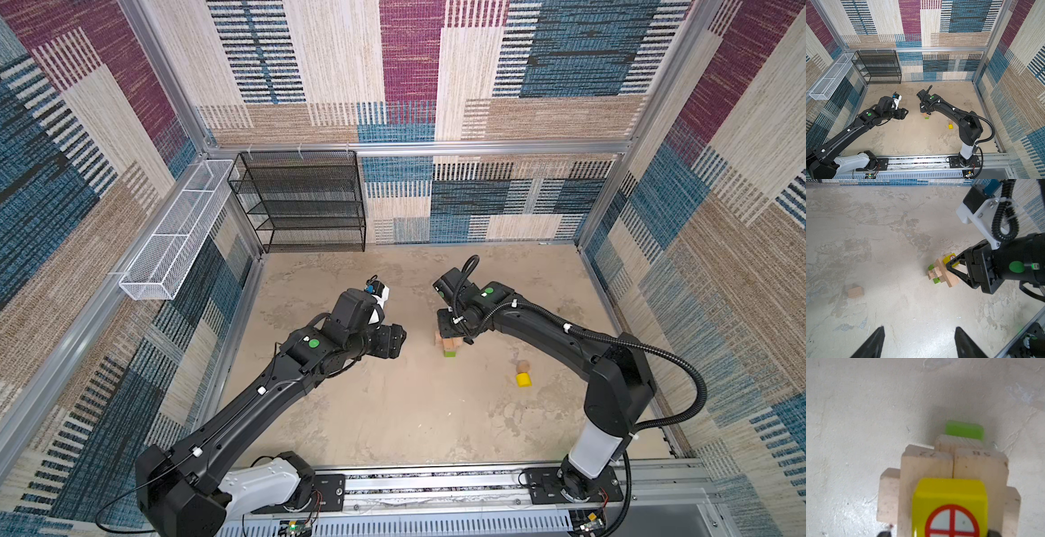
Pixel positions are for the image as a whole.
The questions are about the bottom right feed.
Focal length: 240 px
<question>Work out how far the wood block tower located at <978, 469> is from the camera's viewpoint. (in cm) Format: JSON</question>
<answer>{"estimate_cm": 10.8}</answer>
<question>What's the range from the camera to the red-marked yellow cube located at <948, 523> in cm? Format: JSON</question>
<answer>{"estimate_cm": 9.4}</answer>
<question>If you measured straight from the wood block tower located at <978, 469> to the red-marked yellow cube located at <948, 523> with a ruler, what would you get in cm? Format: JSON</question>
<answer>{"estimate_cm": 2.7}</answer>
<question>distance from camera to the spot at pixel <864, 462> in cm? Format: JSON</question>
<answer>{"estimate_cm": 22.7}</answer>
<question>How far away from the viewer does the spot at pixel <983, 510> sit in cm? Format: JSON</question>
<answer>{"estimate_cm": 9.2}</answer>
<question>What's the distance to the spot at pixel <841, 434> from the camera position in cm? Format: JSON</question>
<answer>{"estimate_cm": 22.6}</answer>
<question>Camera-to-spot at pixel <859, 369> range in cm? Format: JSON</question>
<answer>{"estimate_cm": 21.1}</answer>
